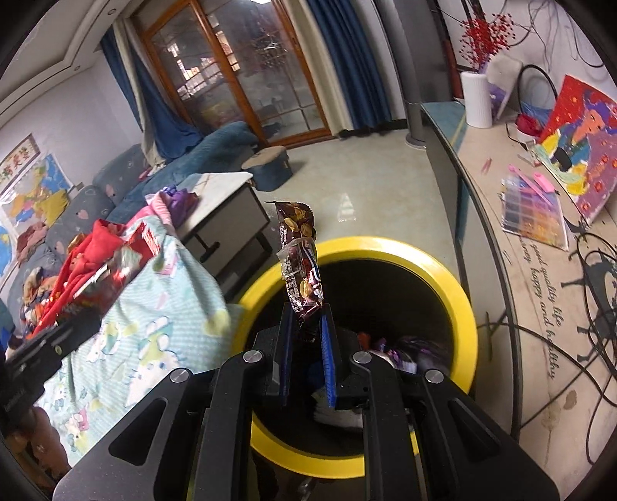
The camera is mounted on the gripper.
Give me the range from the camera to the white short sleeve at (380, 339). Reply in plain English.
I can't spot any white short sleeve.

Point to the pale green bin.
The camera can't see the pale green bin from here.

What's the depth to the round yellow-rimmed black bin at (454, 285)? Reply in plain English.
7.8 inches from the camera.

